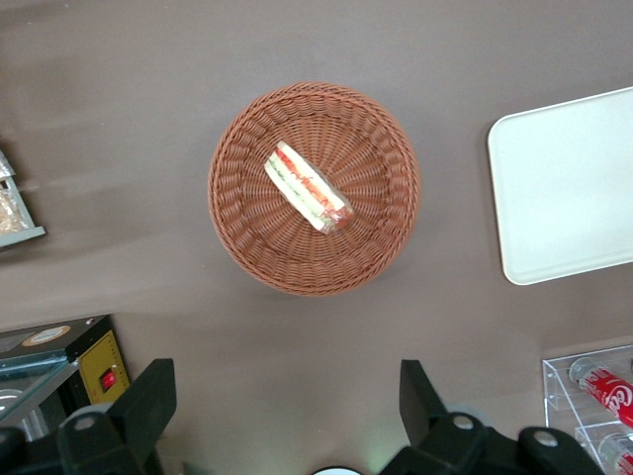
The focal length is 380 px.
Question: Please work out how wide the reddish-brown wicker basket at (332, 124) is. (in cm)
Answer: 29.1

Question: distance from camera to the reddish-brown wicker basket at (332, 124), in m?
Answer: 0.549

